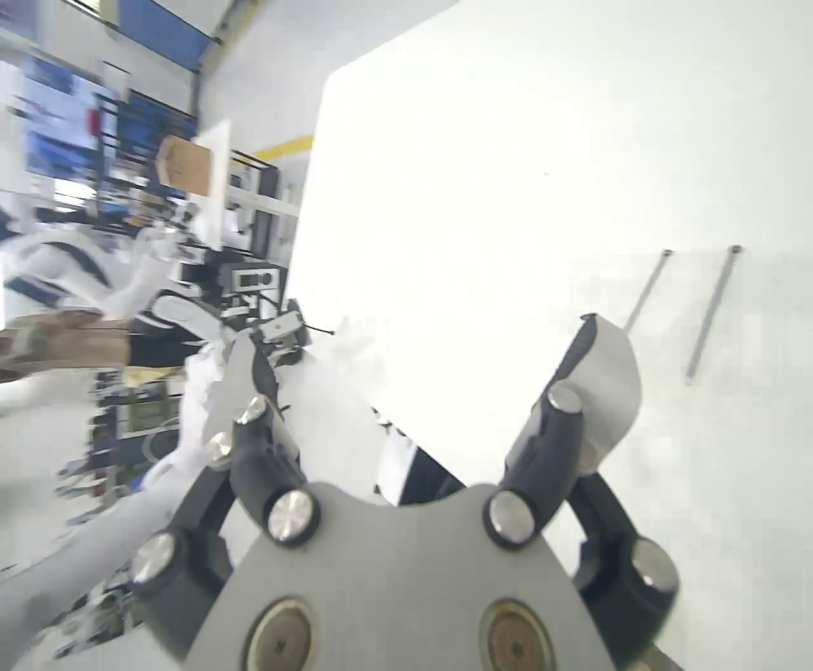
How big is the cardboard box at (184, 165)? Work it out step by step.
True size ≈ 23.2 cm
Endpoints: (179, 189), (190, 141)
Size in pixels = √((190 − 179)² + (189 − 141)²) = 49 px
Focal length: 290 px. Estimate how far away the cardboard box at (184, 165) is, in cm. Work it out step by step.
Distance = focal length × true size / size in pixels = 290 × 23.2 / 49 = 137.3 cm
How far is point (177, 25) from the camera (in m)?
3.07
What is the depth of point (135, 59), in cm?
339.0
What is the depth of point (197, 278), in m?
2.77
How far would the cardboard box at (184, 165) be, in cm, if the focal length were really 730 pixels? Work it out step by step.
Distance = focal length × true size / size in pixels = 730 × 23.2 / 49 = 345.6 cm
